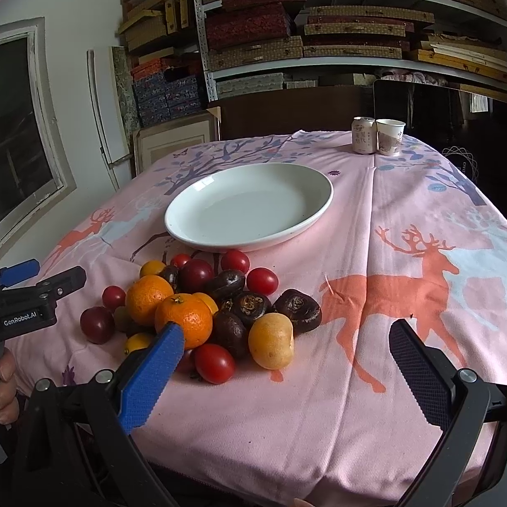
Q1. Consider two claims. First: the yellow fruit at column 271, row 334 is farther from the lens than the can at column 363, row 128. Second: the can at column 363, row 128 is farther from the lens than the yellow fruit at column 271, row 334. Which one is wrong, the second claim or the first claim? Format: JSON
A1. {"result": "the first claim"}

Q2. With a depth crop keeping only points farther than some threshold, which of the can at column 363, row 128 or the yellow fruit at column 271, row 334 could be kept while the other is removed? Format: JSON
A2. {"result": "the can"}

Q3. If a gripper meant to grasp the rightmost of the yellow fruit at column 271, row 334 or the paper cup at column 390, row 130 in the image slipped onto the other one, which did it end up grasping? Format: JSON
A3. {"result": "the yellow fruit"}

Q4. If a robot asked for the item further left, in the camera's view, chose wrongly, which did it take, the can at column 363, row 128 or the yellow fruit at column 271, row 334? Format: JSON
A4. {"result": "the can"}

